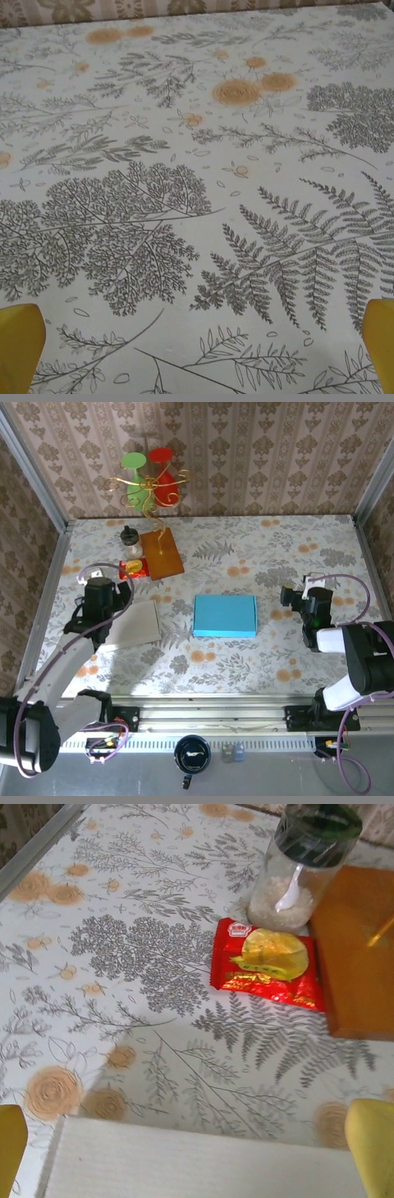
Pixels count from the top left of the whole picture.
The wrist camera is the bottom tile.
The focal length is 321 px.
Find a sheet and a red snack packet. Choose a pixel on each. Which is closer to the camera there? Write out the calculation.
Sheet: at (193, 1165), depth ≈ 19.1 cm
Red snack packet: at (267, 964), depth ≈ 28.6 cm
Compare the depths: 19.1 < 28.6
Closer: sheet
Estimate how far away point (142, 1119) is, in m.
0.232
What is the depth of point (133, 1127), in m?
0.198
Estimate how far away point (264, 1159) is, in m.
0.196
